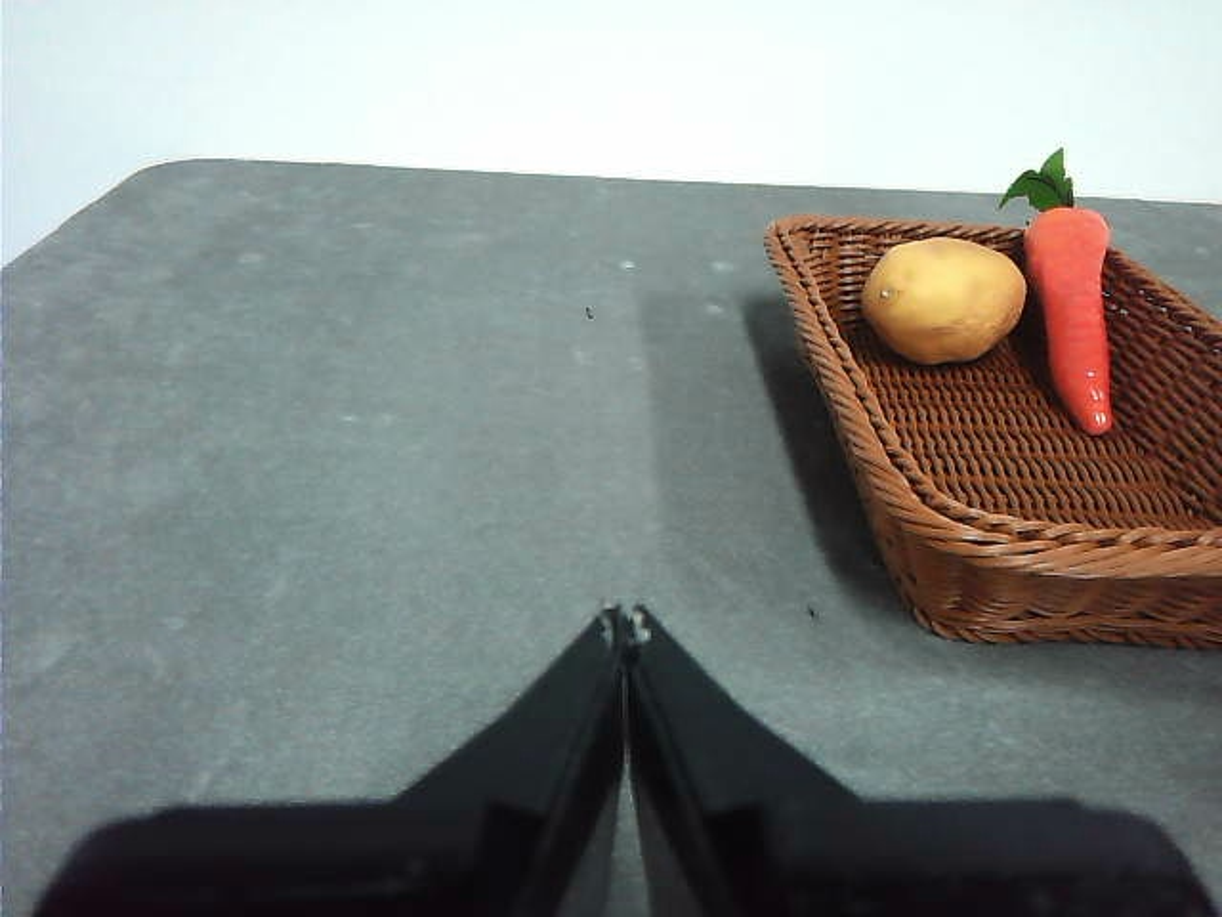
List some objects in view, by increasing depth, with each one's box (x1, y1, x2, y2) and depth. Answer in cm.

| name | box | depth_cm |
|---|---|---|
| yellow potato | [861, 237, 1027, 365] | 40.8 |
| brown wicker basket | [766, 216, 1222, 648] | 41.6 |
| red carrot | [999, 149, 1113, 436] | 44.0 |

